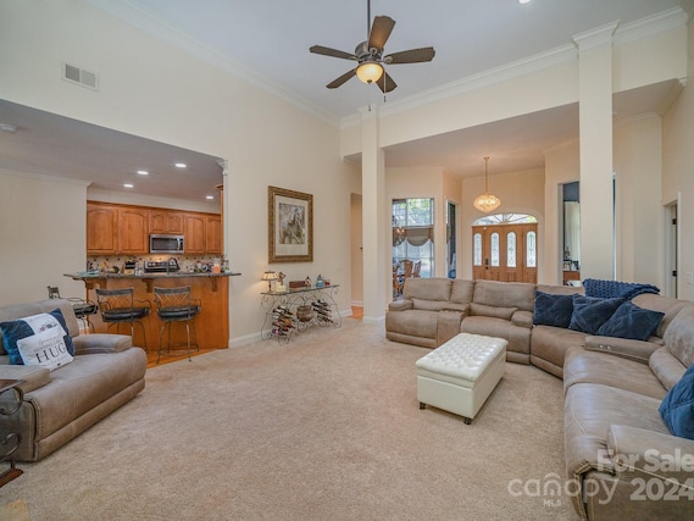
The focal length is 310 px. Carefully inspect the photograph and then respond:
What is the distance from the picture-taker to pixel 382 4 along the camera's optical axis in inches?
136

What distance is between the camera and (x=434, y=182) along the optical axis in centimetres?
765

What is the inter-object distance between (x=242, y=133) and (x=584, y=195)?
4921mm

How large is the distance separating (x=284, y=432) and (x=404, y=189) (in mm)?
6586

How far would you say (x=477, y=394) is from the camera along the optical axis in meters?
2.50

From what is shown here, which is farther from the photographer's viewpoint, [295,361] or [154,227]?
[154,227]

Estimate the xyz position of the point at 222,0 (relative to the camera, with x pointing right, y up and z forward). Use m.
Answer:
(-1.36, 2.82, 3.30)

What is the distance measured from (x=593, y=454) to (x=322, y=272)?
199 inches

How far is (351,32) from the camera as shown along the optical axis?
153 inches

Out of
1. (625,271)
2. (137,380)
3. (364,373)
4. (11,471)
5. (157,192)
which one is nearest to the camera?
(11,471)

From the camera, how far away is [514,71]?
15.6 ft

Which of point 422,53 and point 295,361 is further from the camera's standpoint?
point 295,361

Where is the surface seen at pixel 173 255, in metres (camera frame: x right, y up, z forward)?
(-4.50, 0.12, 7.79)

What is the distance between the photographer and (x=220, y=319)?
4429 millimetres

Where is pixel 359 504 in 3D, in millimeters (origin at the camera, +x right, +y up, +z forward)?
(58, -1288, 1640)

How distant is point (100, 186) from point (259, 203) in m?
4.03

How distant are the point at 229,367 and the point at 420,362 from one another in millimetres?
2292

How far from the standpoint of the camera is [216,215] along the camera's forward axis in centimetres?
869

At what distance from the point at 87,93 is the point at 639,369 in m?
5.61

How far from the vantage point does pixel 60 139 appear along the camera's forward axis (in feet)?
12.0

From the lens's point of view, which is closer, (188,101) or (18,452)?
(18,452)

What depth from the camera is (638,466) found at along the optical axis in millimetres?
1279

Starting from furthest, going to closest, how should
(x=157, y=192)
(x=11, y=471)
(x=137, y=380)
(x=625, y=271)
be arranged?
1. (x=157, y=192)
2. (x=625, y=271)
3. (x=137, y=380)
4. (x=11, y=471)
